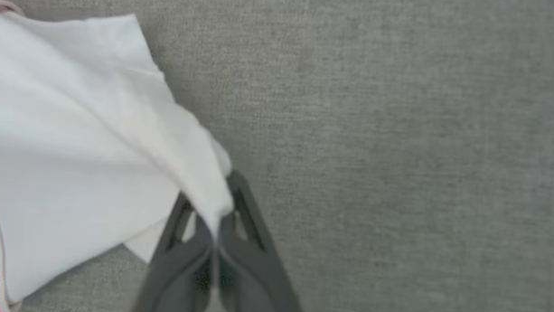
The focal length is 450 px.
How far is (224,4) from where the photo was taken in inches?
6.44

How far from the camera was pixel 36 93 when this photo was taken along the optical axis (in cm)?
12.3

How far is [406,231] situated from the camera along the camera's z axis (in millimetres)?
152

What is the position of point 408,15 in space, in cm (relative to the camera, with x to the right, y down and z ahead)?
(4.4, -4.8, 16.0)

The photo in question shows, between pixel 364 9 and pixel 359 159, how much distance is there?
0.173ft

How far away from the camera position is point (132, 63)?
14.4cm

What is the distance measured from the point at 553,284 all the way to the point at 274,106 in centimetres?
10.4

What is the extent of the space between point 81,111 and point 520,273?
144 millimetres

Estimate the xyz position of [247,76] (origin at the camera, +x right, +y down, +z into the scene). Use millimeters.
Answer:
(-11, -29, 159)

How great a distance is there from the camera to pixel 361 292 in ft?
0.495

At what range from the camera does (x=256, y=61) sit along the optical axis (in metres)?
0.160

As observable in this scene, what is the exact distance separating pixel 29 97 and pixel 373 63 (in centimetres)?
11.2

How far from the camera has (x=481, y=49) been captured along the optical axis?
158 mm

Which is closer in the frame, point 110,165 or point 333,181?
point 110,165

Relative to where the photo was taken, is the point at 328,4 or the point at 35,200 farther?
the point at 328,4

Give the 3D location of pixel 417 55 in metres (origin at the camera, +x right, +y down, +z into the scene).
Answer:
(0.047, -0.034, 0.158)

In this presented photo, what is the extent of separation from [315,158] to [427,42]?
0.177 ft

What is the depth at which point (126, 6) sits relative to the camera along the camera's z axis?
0.543ft

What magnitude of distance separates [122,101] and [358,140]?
0.079 metres

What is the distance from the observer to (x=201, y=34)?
162mm

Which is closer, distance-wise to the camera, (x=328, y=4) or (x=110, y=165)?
(x=110, y=165)
